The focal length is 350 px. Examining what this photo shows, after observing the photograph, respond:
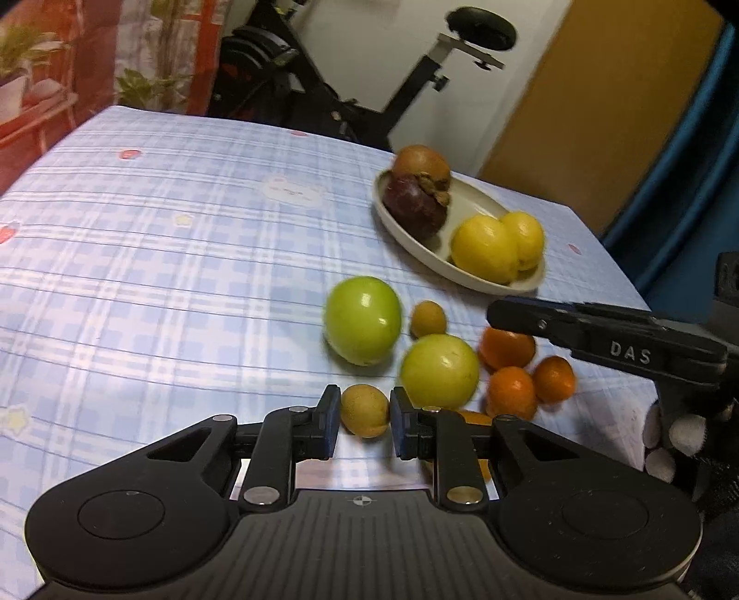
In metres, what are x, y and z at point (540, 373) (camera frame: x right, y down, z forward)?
(0.126, 0.043, 0.217)

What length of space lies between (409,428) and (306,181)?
283 mm

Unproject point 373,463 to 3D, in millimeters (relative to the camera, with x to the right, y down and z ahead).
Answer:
(6, 78, 166)

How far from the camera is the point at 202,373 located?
0.166 metres

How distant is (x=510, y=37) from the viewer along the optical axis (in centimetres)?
58.1

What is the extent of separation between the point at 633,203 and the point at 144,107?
117.9 cm

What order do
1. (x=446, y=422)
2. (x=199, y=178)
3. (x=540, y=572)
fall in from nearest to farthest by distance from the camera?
(x=540, y=572)
(x=446, y=422)
(x=199, y=178)

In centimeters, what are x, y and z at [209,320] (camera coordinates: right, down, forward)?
(-8.9, 0.5, 18.8)

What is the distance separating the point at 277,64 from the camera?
0.811 meters

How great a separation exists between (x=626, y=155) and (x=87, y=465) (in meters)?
0.849

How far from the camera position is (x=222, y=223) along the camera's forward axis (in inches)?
9.64

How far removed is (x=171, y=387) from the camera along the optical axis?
15.4 centimetres

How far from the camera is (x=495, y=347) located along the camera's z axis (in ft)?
0.706

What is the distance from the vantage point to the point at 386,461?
0.555ft

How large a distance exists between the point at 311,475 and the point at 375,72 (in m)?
1.271

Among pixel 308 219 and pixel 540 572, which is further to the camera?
pixel 308 219

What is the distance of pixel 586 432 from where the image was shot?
22.6 cm

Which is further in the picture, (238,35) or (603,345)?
(238,35)

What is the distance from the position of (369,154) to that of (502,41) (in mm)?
616

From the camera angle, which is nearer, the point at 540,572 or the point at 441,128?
the point at 540,572

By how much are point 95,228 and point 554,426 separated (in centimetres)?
37.6

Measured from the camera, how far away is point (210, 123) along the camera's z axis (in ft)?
1.181

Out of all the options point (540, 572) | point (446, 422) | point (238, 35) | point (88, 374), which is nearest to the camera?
point (540, 572)
